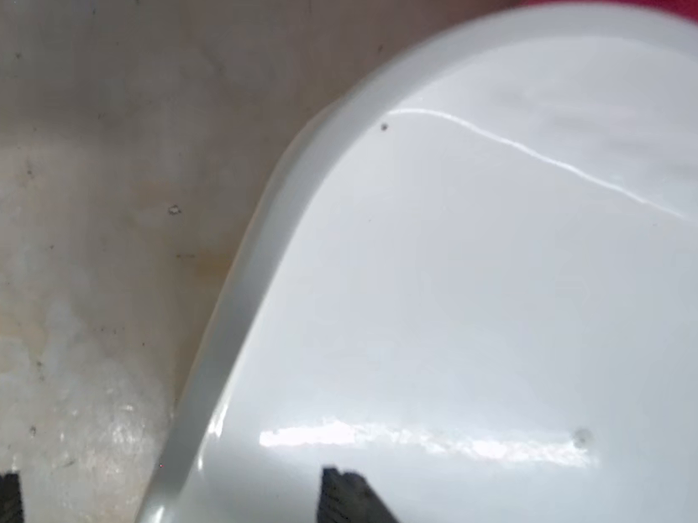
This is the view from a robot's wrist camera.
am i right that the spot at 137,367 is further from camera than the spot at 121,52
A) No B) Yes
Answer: B
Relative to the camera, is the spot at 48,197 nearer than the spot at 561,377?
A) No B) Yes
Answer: B
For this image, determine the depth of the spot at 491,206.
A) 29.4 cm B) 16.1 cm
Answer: B
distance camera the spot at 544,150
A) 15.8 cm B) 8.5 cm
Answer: A
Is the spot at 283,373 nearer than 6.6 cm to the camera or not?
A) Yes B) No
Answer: B
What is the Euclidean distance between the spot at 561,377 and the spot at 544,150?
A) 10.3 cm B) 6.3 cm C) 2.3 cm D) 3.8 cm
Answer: B
